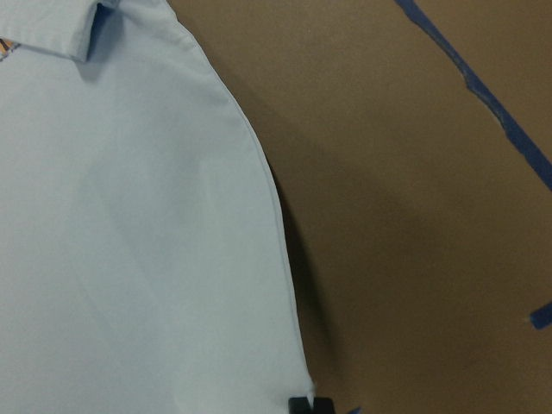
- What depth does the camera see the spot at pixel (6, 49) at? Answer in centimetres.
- I'd say 38.6 cm.
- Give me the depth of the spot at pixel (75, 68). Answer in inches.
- Close to 13.9 in.
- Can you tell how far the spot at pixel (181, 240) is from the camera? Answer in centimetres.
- About 29.2 cm.
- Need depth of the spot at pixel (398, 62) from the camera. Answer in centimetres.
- Depth: 28.2 cm.
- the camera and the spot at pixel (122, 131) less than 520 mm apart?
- yes
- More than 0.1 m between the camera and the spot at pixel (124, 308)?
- yes
